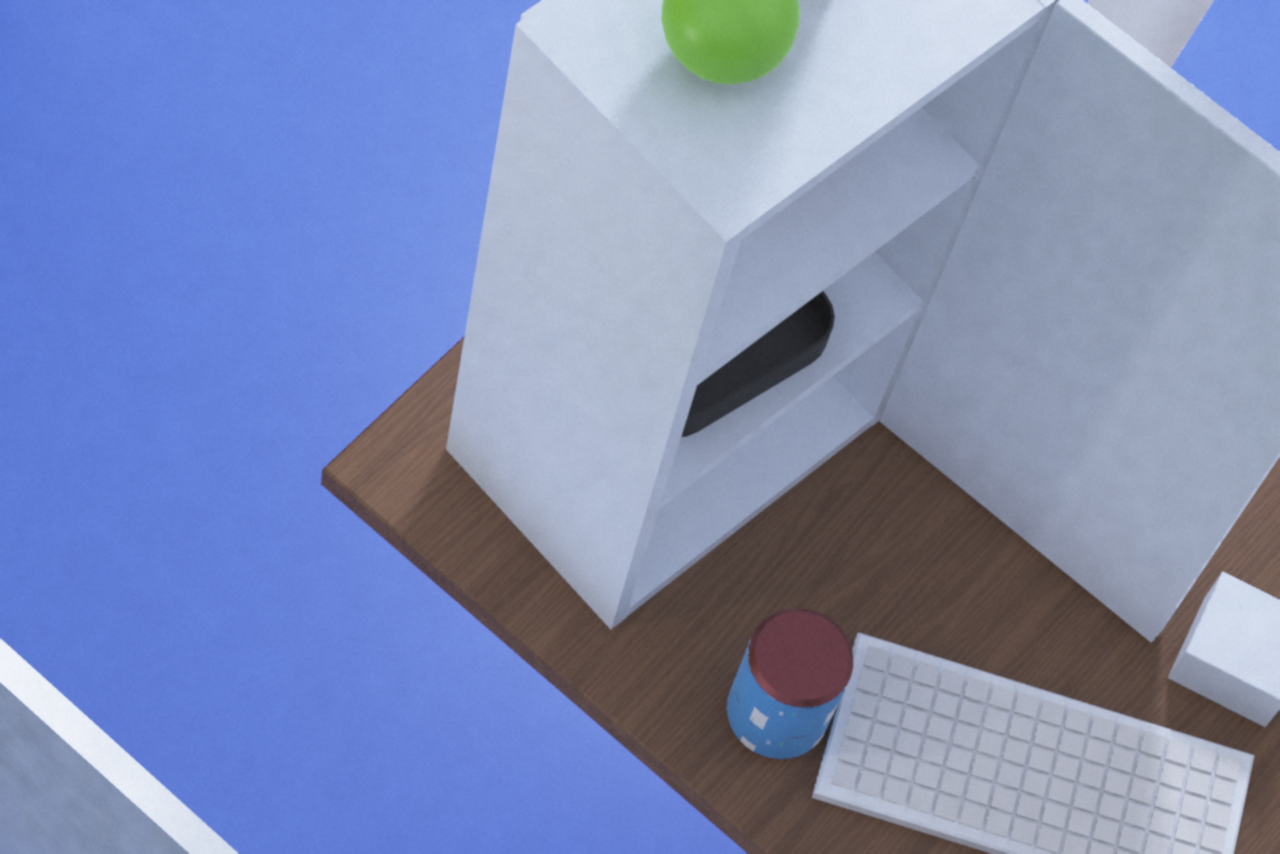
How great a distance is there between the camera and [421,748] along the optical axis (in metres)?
3.374

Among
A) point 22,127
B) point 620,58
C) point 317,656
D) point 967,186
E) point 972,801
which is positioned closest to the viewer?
point 620,58

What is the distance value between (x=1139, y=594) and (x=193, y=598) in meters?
1.265

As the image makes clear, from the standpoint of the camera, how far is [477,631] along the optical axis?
3438 mm

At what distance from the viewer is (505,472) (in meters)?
2.422

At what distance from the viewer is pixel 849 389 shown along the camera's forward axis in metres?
2.531

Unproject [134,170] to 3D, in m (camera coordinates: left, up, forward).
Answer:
(0.544, 0.276, 3.625)

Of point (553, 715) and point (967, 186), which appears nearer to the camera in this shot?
point (967, 186)

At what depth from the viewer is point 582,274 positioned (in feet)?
6.931

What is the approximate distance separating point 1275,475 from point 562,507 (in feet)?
1.876

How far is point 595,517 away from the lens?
2.337 meters

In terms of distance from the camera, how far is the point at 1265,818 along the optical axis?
2.440 metres

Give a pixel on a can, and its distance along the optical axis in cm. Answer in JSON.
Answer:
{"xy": [789, 683], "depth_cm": 232.1}

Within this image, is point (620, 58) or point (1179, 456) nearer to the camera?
point (620, 58)

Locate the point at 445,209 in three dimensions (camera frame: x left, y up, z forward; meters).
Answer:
(0.211, 0.236, 3.651)

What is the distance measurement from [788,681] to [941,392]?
264 millimetres

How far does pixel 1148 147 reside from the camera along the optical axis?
2.067m

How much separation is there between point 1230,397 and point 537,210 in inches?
18.55
